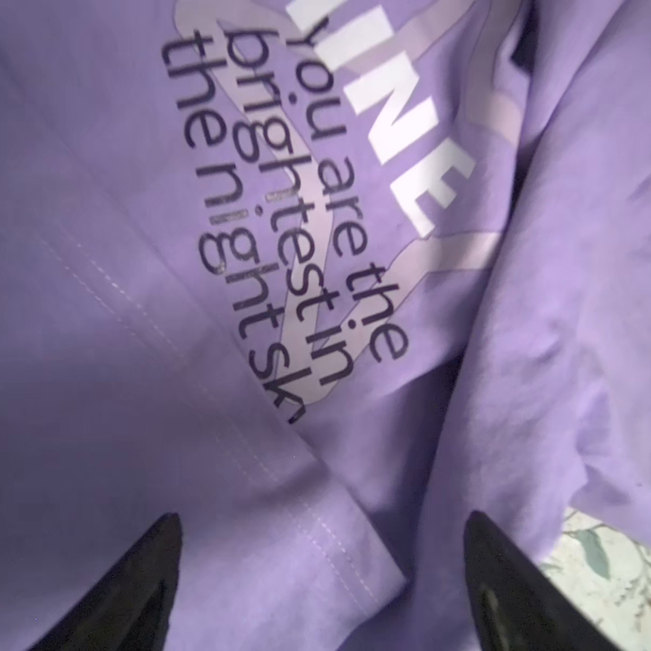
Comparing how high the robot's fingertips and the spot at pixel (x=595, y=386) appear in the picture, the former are lower.
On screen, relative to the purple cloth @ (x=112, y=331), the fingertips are lower.
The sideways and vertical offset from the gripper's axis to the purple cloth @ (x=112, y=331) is 6.6 cm to the left and 3.4 cm up.
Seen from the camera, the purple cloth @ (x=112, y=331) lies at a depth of 11.8 cm.
